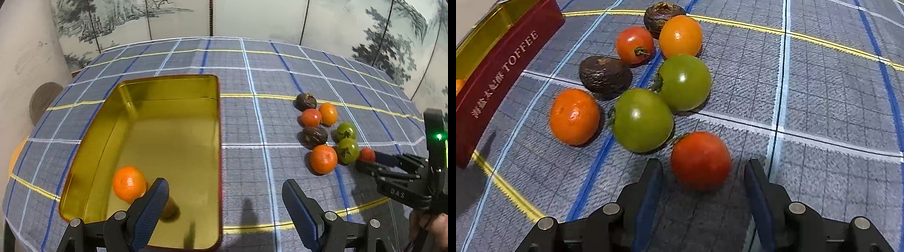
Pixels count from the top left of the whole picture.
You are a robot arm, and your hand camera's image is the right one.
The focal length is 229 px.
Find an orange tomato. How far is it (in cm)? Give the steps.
Position in the image: (680, 36)
Edges: (658, 37), (702, 34)
Span in the image = sqrt((702 - 658)**2 + (37 - 34)**2) = 44 px
True span ~ 3.3 cm
Distance from the camera = focal length * true span / span in the image = 229 * 3.3 / 44 = 17.2 cm
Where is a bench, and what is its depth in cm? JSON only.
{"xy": [834, 76], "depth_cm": 16.6}
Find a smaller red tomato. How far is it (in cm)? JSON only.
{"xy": [634, 45], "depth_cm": 16.7}
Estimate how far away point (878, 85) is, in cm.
15.7
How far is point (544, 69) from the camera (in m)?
0.198
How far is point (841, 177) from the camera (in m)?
0.118
